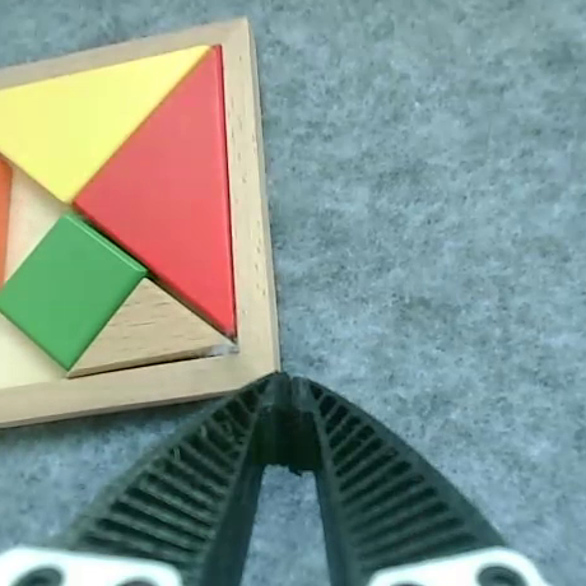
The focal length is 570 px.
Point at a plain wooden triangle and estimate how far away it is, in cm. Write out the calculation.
Pixel: (148, 331)
Edges: (139, 284), (152, 363)
Size in pixels = sqrt((152 - 139)**2 + (363 - 284)**2) = 80 px
True size ~ 2.2 cm
Distance from the camera = focal length * true size / size in pixels = 570 * 2.2 / 80 = 15.7 cm
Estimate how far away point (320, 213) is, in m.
0.163
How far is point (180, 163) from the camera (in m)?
0.166
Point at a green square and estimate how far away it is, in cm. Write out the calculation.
Pixel: (66, 287)
Edges: (29, 337), (107, 239)
Size in pixels = sqrt((107 - 29)**2 + (337 - 239)**2) = 125 px
True size ~ 3.4 cm
Distance from the camera = focal length * true size / size in pixels = 570 * 3.4 / 125 = 15.5 cm
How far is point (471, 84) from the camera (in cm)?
16.7
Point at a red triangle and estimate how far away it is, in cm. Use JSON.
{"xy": [167, 199], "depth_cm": 16.3}
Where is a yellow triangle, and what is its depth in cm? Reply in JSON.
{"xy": [84, 108], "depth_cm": 17.9}
